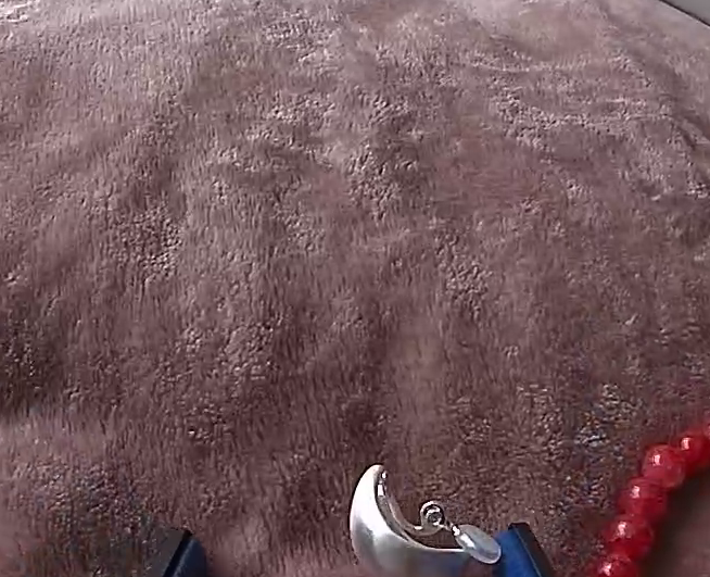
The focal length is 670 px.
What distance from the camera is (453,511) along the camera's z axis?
12.2 cm

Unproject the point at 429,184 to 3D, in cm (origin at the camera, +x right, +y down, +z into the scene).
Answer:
(2.0, -2.8, 17.5)

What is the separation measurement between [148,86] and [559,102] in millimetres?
127

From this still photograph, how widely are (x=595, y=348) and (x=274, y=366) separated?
73 mm

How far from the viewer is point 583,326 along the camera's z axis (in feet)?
0.493

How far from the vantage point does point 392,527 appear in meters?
0.108

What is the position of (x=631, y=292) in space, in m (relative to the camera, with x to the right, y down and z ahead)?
(0.069, 0.000, 0.158)

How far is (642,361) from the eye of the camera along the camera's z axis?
5.79 inches

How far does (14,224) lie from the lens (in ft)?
0.491

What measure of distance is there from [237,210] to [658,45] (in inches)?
7.71

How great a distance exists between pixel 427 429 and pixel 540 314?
0.135 ft

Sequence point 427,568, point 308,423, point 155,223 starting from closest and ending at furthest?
point 427,568 → point 308,423 → point 155,223

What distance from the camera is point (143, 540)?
0.368ft

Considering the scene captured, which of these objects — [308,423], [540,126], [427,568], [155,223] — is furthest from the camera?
[540,126]

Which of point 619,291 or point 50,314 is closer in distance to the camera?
point 50,314

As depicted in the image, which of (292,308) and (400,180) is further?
(400,180)

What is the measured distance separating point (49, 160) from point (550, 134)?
0.143 m

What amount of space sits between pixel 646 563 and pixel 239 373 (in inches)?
3.66

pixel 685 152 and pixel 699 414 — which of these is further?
pixel 685 152

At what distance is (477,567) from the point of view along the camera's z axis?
114 mm

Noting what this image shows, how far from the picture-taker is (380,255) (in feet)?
0.510

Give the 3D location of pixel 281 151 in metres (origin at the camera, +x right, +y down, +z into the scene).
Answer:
(-0.019, -0.037, 0.174)

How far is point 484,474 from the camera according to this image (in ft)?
0.416
